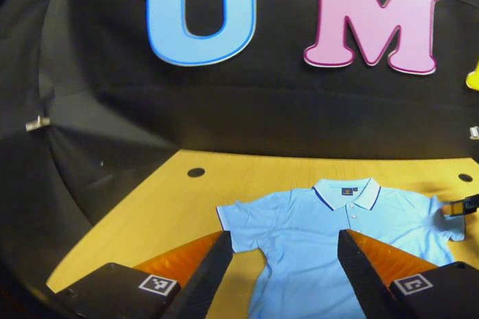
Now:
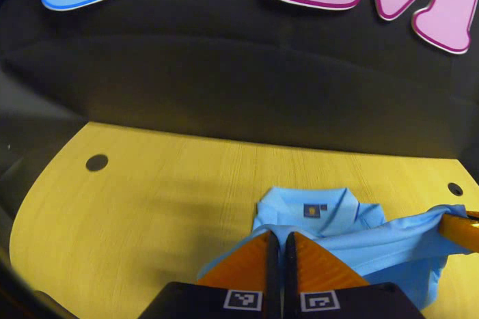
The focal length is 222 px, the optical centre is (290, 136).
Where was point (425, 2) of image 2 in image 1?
[393, 46]
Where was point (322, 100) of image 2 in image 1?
[347, 122]
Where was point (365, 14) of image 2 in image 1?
[359, 64]
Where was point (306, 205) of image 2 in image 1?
[346, 190]
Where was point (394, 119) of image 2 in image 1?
[400, 129]
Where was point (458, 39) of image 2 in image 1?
[425, 64]
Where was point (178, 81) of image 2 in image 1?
[258, 116]
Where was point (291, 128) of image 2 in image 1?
[331, 144]
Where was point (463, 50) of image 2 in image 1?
[432, 70]
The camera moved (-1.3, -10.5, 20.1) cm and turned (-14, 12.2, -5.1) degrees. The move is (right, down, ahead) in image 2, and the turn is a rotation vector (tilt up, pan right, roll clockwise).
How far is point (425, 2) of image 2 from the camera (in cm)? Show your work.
In image 1: (393, 46)
Lens distortion: too large to triangulate
Depth by eye: about 20.3 cm
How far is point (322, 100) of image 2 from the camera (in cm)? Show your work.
In image 1: (347, 122)
Lens distortion: too large to triangulate
Depth by eye: about 35.2 cm
